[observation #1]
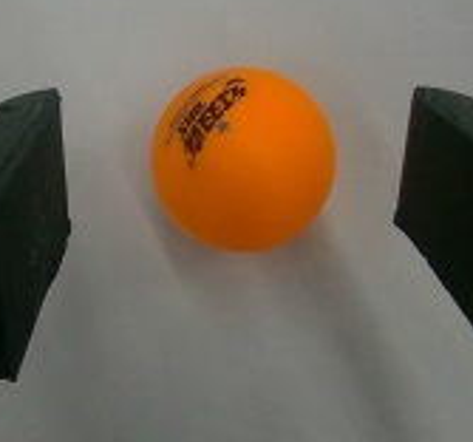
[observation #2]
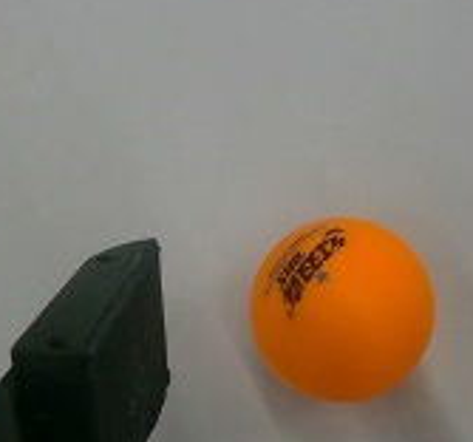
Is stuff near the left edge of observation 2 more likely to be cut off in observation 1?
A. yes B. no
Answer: A. yes
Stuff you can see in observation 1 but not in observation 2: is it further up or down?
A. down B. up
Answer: A. down
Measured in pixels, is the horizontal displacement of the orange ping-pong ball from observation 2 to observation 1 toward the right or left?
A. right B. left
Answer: B. left
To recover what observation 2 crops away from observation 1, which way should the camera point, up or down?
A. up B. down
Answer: B. down
